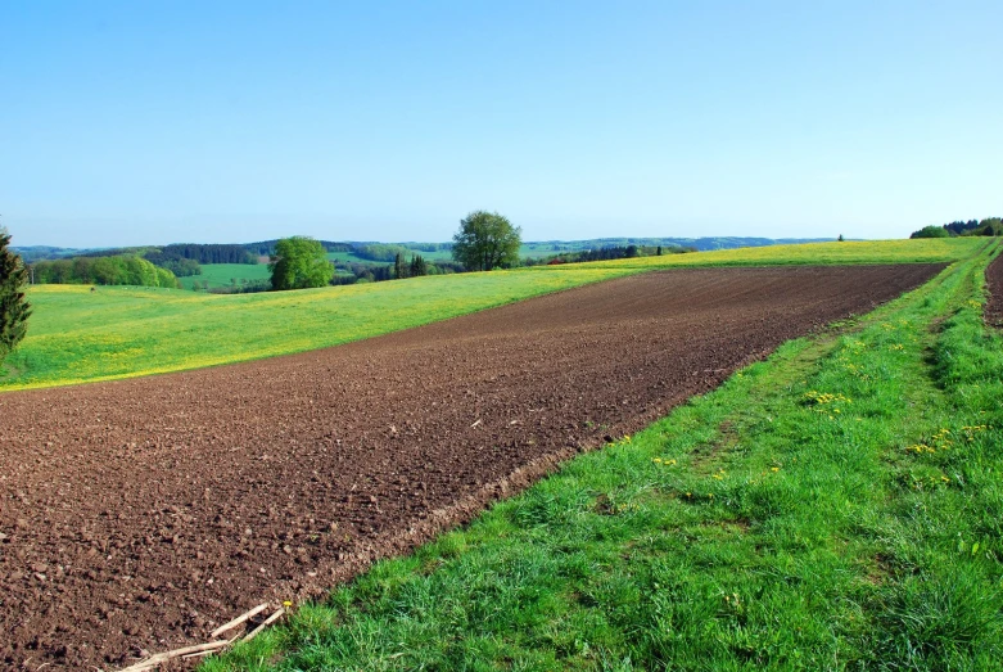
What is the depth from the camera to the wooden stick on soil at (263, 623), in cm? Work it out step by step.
Opposite edges: (240, 644), (286, 607)
True span parallel to the image plane ≈ 45.2 cm
Apparent span = √((286 − 240)² + (644 − 607)²) = 59 px
Focal length ≈ 600 px
Distance = focal length × true span / apparent span = 600 × 45.2 / 59 = 459.7 cm
